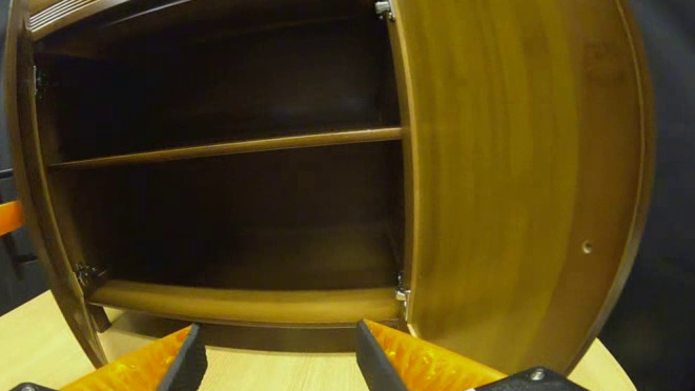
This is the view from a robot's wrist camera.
the shelf located at x=223, y=148 depth estimate: 35.3 cm
depth gap point x=230, y=241 vs point x=462, y=115: 53.0 cm
point x=106, y=84 to the shelf located at x=223, y=148 straight line: 45.4 cm
